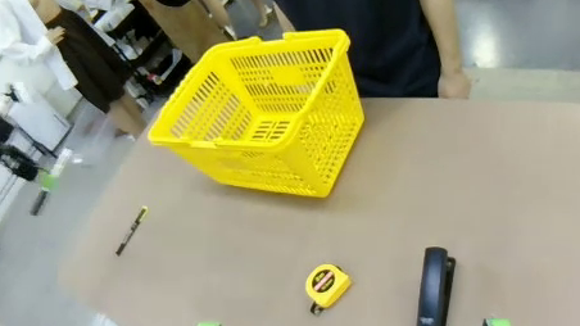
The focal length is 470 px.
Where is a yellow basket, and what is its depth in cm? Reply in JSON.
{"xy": [264, 116], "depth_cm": 99.9}
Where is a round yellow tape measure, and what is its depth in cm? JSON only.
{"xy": [327, 283], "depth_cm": 67.7}
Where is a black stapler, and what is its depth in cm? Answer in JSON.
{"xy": [439, 267], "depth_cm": 58.7}
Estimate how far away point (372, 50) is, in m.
1.00
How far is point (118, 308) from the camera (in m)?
0.86
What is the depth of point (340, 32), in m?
0.74
